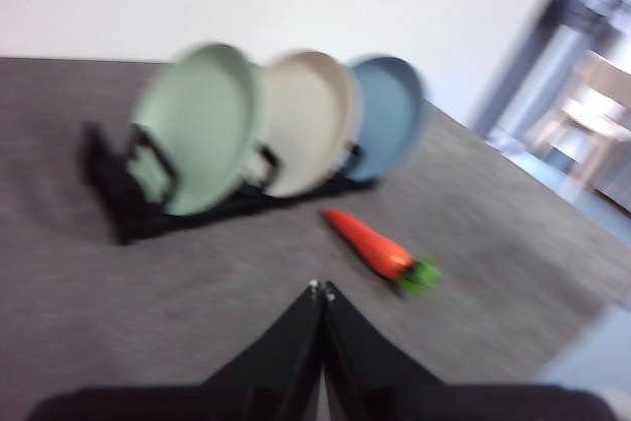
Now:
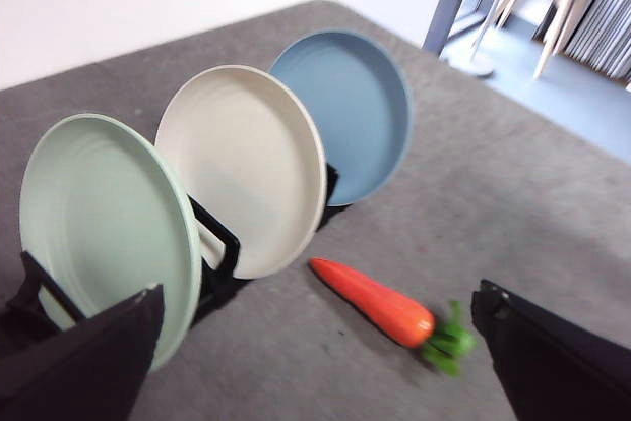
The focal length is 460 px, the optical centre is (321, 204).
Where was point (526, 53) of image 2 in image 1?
[556, 180]
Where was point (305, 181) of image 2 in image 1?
[334, 130]
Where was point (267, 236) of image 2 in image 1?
[297, 170]
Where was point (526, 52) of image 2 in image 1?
[557, 179]
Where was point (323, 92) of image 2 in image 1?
[361, 98]
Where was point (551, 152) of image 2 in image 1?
[542, 206]
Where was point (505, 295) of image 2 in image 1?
on the gripper
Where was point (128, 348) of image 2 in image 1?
on the gripper
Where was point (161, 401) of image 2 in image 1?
[195, 251]
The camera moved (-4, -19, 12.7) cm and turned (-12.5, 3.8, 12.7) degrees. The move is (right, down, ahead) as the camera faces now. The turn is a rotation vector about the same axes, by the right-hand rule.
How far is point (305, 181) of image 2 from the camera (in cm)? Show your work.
Same point in image 1: (334, 130)
Lens distortion: small
Corrected for the turn = (334, 130) rotated by (12.5, -3.8, -12.7) degrees = (274, 24)
Disparity in y = 24 − 181 = -157 px
Pixels from centre = 24 − 204 = -180 px
Depth = (focal length × move down − pixels from centre × move ahead) / disparity = (460 × (-19) − (-180) × 12.7) / (-157) = (-8740 − (-2286)) / (-157) = -6454 / (-157) = 41.1 cm
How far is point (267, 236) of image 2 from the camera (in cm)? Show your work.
Same point in image 1: (297, 170)
Lens distortion: small
Corrected for the turn = (297, 170) rotated by (12.5, -3.8, -12.7) degrees = (246, 76)
Disparity in y = 76 − 236 = -160 px
Pixels from centre = 76 − 204 = -128 px
Depth = (focal length × move down − pixels from centre × move ahead) / disparity = (460 × (-19) − (-128) × 12.7) / (-160) = (-8740 − (-1625.6)) / (-160) = -7114.4 / (-160) = 44.5 cm
